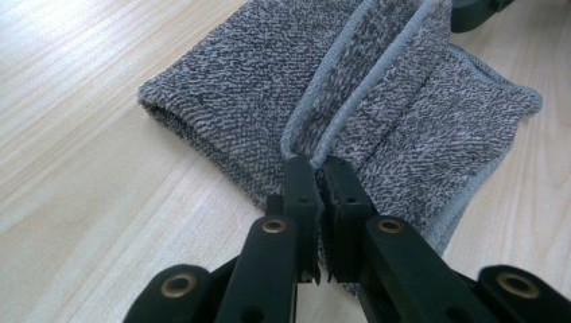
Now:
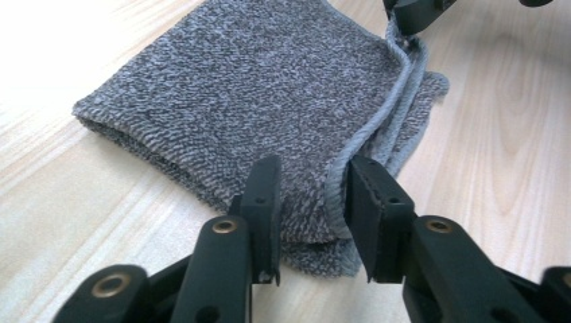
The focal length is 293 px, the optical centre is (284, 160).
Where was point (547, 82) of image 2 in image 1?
out of view
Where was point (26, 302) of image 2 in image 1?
[102, 251]
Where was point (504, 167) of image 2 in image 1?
[559, 139]
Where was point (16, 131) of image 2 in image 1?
[78, 97]
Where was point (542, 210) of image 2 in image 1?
out of view
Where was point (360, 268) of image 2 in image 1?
hidden
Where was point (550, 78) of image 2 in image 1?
out of view
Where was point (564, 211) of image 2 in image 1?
out of view
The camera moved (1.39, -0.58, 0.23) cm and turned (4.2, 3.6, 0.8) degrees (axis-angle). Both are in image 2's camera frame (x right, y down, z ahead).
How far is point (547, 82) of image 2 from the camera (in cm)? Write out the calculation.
Match in image 1: out of view, so can't triangulate
Depth by eye ~ 21.5 cm
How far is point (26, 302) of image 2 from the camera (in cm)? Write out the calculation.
Match in image 1: (102, 251)
Lens distortion: small
Corrected for the turn = (102, 251) rotated by (-4.2, -3.6, -0.8) degrees = (71, 283)
Parallax in x = 71 - 26 = 45 px
Pixels from centre = 71 - 284 = -213 px
Depth = (focal length * move right - pixels from centre * move ahead) / parallax = (293 * 1.39 - (-213) * 0.23) / 45 = (407.27 - (-48.99)) / 45 = 456.26 / 45 = 10.1 cm
